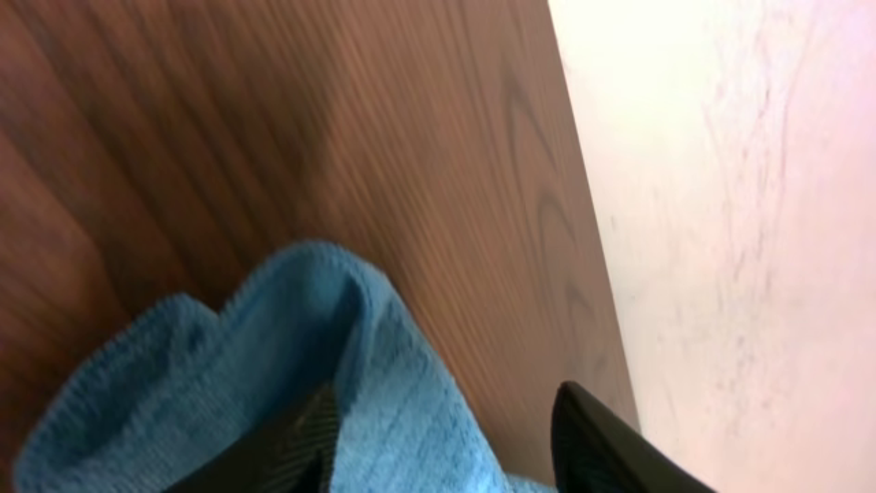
From the fingertips, how far forward (along the gripper axis) is the cloth at pixel (x=199, y=371)?
Answer: 18 mm or so.
Is the cloth at pixel (x=199, y=371) on the gripper's line, within 39 mm? (Y/N)
Answer: N
